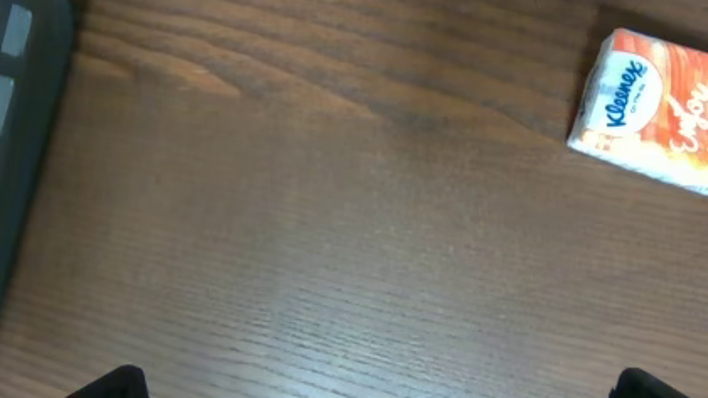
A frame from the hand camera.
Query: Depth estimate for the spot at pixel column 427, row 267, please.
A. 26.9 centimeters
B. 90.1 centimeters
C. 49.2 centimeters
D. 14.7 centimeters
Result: A
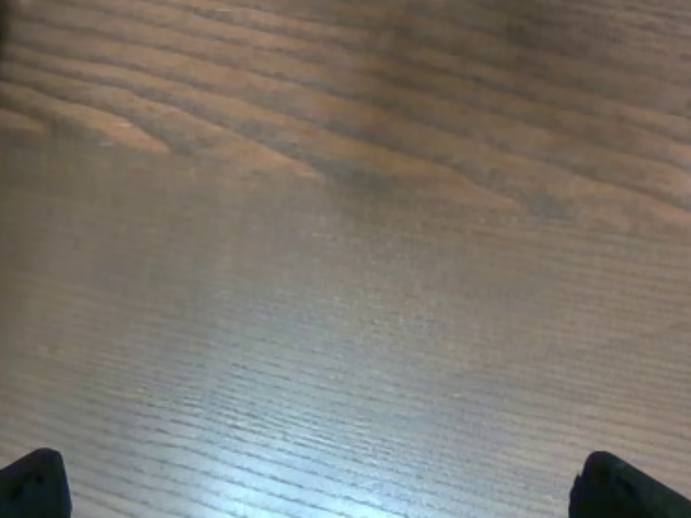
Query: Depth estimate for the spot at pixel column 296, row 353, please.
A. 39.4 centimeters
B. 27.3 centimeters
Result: B
